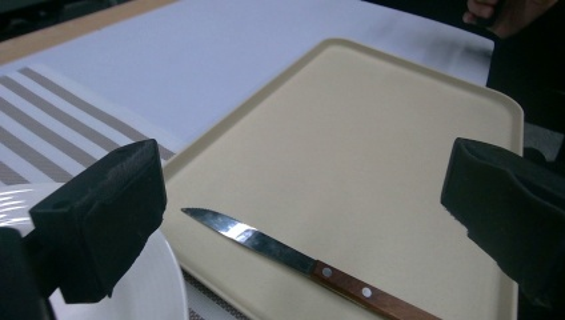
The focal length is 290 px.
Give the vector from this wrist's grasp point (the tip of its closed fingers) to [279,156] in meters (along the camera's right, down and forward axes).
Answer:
(-0.013, -0.005, 0.160)

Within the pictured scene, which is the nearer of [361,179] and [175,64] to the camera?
[361,179]

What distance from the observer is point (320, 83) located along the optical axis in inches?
14.25

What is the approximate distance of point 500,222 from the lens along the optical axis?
0.223 ft

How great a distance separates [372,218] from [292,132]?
0.115 meters

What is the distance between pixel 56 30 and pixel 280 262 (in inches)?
18.17

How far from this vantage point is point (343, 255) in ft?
0.696

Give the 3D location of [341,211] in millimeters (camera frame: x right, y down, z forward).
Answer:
(49, 42, 238)

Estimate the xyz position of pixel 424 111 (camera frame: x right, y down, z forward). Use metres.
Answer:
(0.169, -0.058, 0.344)

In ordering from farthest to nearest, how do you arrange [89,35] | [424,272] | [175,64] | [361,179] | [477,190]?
[89,35] → [175,64] → [361,179] → [424,272] → [477,190]

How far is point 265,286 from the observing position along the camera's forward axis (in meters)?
0.192

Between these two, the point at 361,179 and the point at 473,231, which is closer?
the point at 473,231

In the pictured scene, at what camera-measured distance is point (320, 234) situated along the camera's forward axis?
0.222 metres

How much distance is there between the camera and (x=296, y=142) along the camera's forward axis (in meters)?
0.287

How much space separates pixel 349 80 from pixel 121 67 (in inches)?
11.19

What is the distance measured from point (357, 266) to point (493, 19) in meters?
0.418

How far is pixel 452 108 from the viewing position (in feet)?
1.160

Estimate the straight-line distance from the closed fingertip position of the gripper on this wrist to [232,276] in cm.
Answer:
12.0

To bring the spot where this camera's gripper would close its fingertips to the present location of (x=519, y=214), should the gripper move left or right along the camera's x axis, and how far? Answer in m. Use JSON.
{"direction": "right", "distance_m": 0.042}

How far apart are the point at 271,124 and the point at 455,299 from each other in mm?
213

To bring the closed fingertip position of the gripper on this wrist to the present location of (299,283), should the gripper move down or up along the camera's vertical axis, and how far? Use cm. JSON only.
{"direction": "down", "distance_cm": 8.1}

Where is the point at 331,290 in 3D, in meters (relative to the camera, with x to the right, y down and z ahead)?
(0.032, 0.087, 0.194)

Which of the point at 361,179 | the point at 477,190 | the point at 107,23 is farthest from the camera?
the point at 107,23

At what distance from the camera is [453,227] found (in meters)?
0.237

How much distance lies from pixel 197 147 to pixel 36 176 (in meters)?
0.130

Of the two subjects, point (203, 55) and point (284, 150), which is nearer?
point (284, 150)

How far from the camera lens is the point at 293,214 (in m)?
0.232
